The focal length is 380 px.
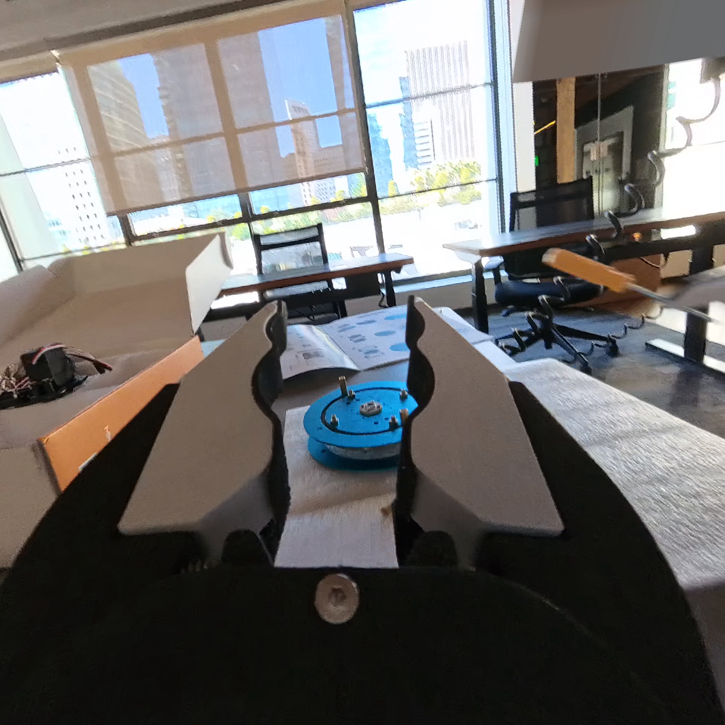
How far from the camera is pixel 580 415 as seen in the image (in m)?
0.32

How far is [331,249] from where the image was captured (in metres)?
3.67

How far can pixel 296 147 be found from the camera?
3.29 metres

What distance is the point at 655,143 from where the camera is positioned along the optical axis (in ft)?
9.66

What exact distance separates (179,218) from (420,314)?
13.399ft

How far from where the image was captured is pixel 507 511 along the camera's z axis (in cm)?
6.7

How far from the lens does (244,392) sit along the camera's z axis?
0.294 ft

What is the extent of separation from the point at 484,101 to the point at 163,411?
4113 millimetres

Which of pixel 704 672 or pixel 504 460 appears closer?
pixel 704 672

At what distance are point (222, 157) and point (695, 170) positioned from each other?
14.237 ft

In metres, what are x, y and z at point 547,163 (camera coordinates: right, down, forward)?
(1.520, -1.651, 3.054)

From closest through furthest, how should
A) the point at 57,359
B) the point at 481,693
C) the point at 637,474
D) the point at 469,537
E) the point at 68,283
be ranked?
the point at 481,693
the point at 469,537
the point at 637,474
the point at 57,359
the point at 68,283

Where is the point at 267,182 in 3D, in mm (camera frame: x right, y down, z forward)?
(-894, -1691, 3382)

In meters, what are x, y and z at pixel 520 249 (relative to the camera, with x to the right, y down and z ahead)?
(0.600, -0.437, 1.435)

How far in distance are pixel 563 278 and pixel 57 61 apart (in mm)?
4308

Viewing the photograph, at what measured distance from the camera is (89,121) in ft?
10.29

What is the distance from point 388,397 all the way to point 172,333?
0.33m

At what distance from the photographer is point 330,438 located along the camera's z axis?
11.48 inches

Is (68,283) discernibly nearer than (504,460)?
No

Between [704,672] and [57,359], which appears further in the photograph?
[57,359]

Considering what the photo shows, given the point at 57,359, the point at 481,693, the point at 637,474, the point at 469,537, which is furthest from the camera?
the point at 57,359

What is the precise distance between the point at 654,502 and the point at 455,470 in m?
0.22

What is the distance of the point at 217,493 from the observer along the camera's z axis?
6.9 cm
